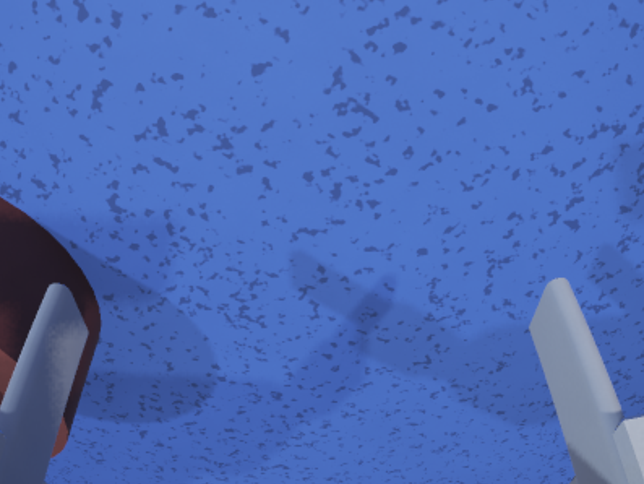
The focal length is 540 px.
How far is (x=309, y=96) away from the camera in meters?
0.136

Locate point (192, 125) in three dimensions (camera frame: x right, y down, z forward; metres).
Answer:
(-0.035, -0.031, 0.141)

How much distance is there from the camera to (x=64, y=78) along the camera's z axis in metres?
0.130

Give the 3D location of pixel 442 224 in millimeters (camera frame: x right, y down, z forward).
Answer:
(37, -5, 166)

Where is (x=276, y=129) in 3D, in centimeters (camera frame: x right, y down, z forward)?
(-1.2, -3.0, 14.3)

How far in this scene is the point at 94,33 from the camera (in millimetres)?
122

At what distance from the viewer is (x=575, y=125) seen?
0.142 metres

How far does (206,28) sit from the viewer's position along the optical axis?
0.123 metres

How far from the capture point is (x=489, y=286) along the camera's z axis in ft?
0.608

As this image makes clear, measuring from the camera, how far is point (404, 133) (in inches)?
5.67

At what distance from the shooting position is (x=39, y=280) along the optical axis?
0.511ft

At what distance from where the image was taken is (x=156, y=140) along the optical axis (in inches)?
5.67
